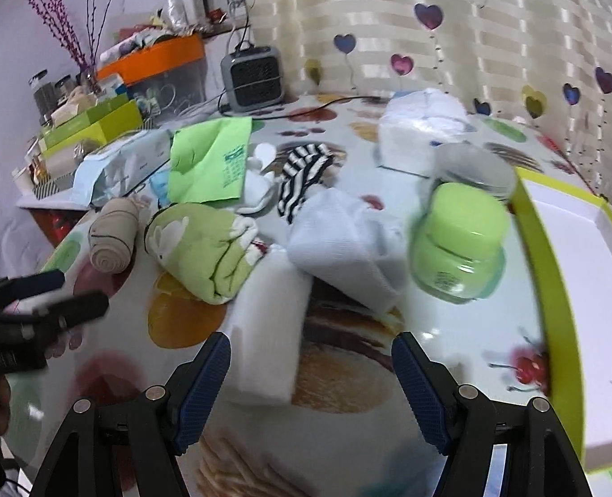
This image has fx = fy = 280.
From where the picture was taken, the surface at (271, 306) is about 15.0 centimeters away.
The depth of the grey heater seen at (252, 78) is 44.9 centimeters.
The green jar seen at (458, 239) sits 12.8 centimeters from the camera.
